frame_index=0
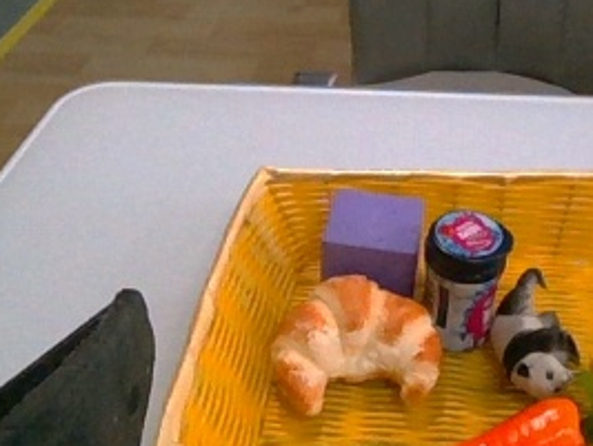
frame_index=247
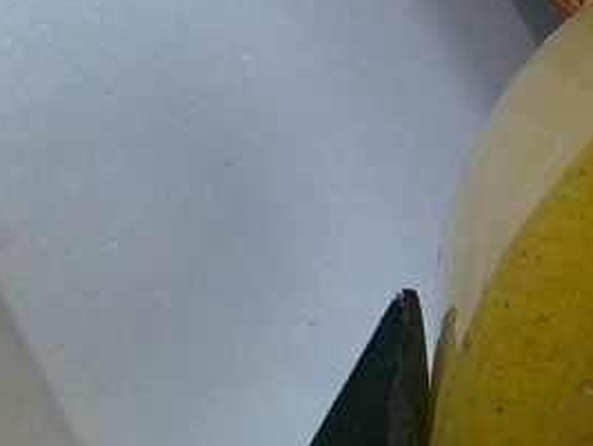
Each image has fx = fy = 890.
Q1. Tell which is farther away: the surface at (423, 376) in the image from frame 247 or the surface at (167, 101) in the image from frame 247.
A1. surface at (167, 101) in the image from frame 247

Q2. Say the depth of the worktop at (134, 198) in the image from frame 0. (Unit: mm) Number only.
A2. 740

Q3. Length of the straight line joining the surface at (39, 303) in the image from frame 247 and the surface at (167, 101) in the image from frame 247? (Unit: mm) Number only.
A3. 92

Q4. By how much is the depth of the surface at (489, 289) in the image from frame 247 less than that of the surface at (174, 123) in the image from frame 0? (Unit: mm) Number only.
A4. 761

